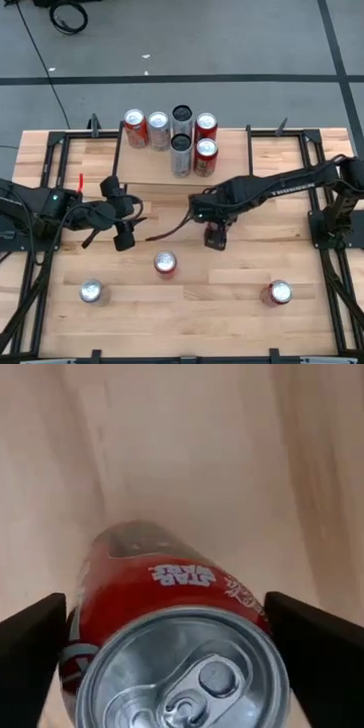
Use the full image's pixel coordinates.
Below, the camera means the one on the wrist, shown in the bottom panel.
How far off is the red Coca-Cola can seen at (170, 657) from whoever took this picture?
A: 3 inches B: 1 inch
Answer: A
